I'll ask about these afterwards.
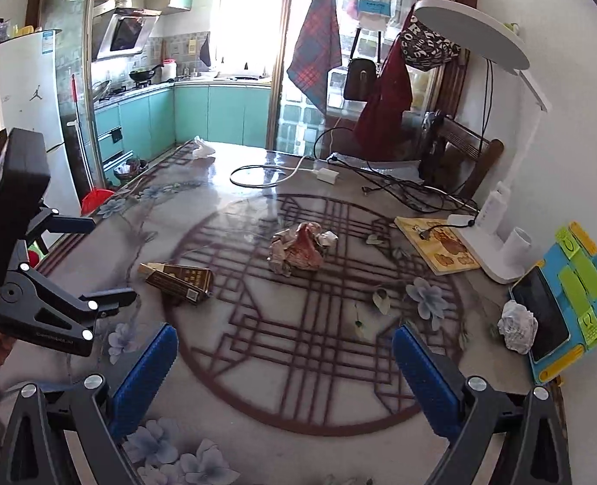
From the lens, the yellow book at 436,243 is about 18.0 inches away.
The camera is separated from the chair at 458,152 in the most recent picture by 30.3 inches.
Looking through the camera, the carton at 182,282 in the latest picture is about 10.8 inches away.
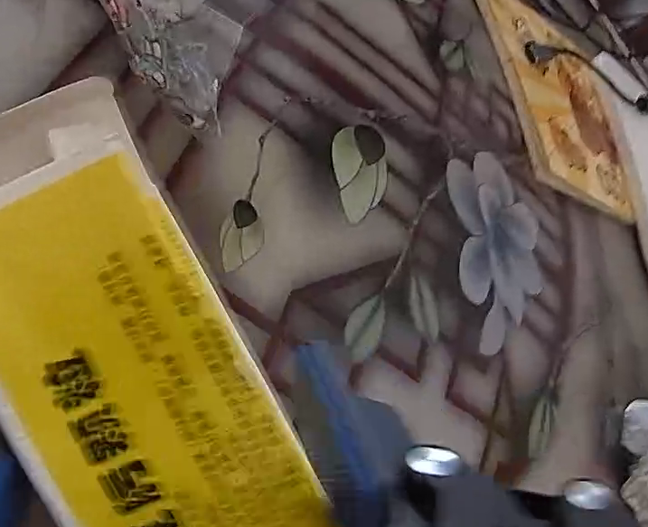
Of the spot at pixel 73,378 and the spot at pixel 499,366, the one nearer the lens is the spot at pixel 73,378.
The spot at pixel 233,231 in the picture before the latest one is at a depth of 16.1 inches.
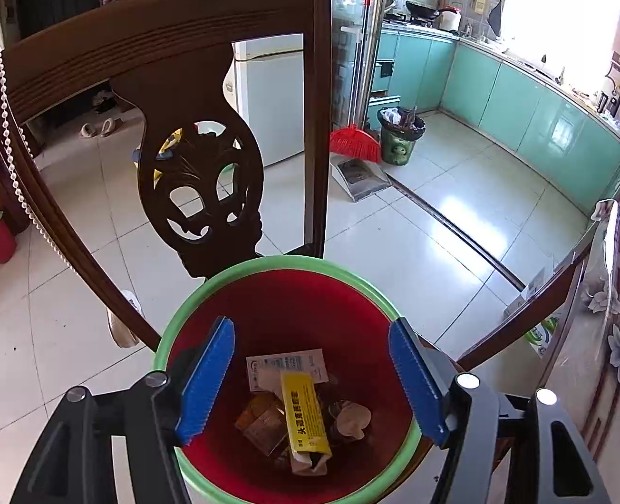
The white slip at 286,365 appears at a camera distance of 15.2 inches.
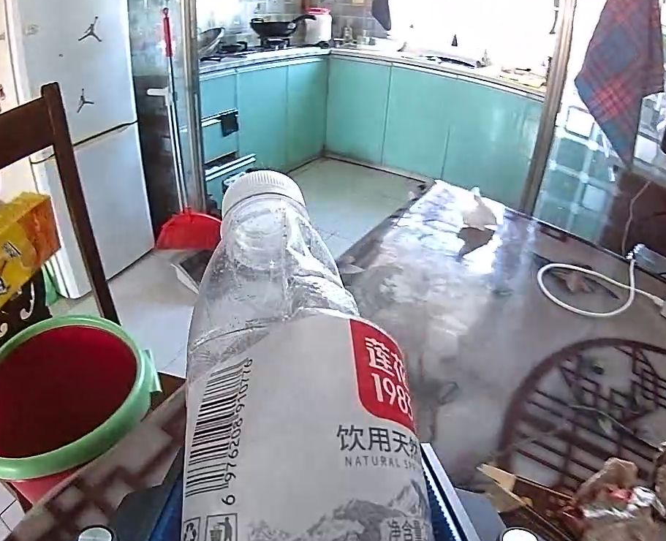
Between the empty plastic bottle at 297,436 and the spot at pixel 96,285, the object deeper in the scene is the spot at pixel 96,285.
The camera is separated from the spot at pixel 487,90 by 91.1 inches.
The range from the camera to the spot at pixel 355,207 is 94.5 inches.
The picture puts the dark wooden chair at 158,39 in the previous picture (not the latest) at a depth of 7.9 inches.
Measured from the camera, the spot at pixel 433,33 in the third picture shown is 60.2 inches away.
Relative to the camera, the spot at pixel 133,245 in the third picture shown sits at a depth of 45.1 inches.
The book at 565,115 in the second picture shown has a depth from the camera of 12.6 inches.
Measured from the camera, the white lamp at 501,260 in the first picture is 16.8 inches away.
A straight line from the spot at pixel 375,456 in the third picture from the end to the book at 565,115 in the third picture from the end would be 11.8 inches long.
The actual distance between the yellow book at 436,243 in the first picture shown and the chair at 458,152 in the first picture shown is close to 21.0 inches.
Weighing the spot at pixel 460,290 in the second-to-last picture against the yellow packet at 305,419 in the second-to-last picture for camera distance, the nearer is the yellow packet at 305,419 in the second-to-last picture.
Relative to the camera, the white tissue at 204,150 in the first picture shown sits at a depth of 24.1 inches.
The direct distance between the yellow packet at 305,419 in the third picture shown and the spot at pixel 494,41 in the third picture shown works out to 122.3 inches.
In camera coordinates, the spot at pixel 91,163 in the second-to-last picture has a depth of 61.8 inches.
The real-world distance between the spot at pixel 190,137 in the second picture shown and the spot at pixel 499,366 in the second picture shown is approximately 5.7 inches.
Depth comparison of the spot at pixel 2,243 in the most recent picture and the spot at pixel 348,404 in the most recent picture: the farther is the spot at pixel 2,243 in the most recent picture.
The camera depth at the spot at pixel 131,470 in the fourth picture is 10.8 inches.
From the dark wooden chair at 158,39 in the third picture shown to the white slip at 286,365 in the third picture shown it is 16.7 inches.
